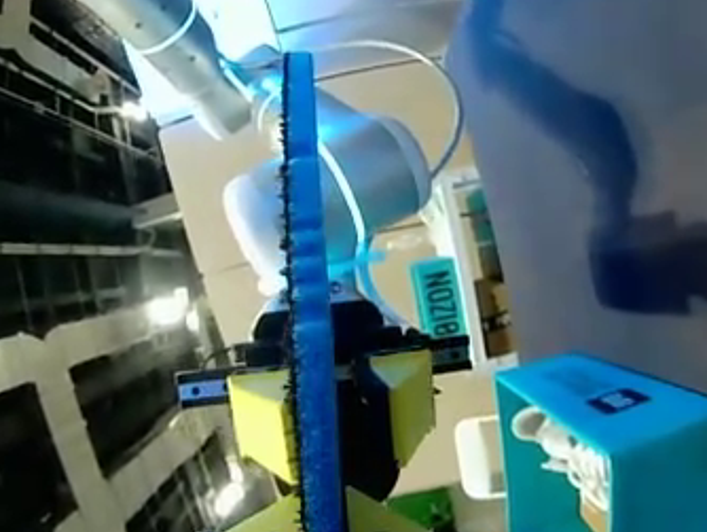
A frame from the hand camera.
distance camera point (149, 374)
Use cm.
591.1
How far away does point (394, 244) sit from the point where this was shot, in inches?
85.6
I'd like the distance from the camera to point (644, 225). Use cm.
39.3
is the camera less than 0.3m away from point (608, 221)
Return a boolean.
false
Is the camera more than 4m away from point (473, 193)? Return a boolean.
false
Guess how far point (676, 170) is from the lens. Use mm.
321
